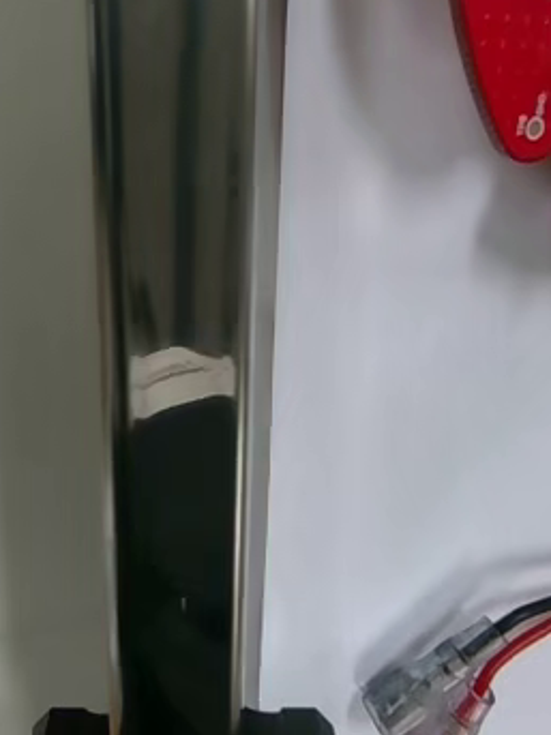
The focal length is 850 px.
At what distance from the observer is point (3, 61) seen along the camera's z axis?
0.256ft

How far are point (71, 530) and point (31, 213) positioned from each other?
39 millimetres

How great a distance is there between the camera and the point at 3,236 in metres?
0.084

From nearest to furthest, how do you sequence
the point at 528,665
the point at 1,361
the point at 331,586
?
1. the point at 1,361
2. the point at 331,586
3. the point at 528,665

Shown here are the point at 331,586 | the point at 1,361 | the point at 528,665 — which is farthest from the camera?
the point at 528,665

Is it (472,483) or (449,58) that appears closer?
(449,58)

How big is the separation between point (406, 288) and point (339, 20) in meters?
0.033

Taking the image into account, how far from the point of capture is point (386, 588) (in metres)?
0.122

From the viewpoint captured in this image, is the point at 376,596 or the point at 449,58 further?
the point at 376,596

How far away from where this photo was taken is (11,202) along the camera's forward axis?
8.3 centimetres

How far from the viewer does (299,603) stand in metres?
0.118

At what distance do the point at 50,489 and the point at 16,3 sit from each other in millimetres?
53

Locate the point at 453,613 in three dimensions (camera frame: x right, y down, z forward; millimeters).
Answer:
(25, 36, 128)

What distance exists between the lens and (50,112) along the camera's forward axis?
3.20 inches

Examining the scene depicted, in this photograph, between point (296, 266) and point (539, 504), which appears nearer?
point (296, 266)

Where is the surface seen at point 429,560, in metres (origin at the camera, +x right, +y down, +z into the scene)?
(0.021, 0.027, 0.123)

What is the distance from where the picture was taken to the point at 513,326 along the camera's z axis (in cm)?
11.3

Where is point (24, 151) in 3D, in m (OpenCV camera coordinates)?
(-0.025, -0.022, 0.082)

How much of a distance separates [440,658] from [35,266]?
86 mm

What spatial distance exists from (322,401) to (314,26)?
44 millimetres

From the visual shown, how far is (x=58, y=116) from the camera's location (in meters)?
0.082

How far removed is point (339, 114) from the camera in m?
0.093
